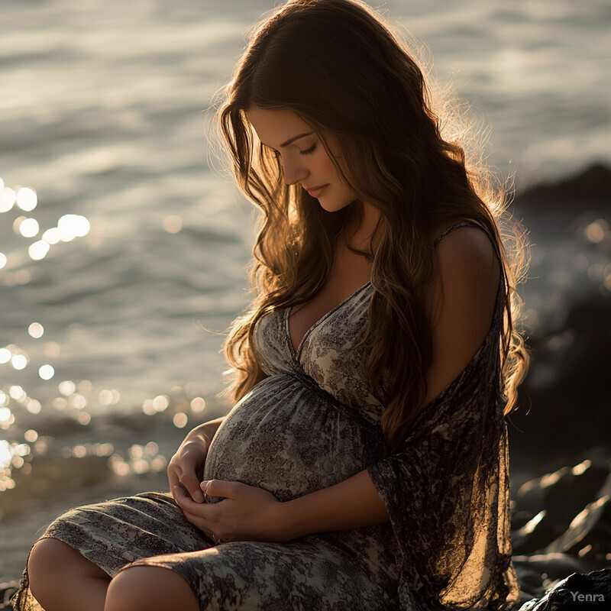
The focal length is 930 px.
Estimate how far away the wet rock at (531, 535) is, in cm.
394.1
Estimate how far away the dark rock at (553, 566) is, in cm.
346.9
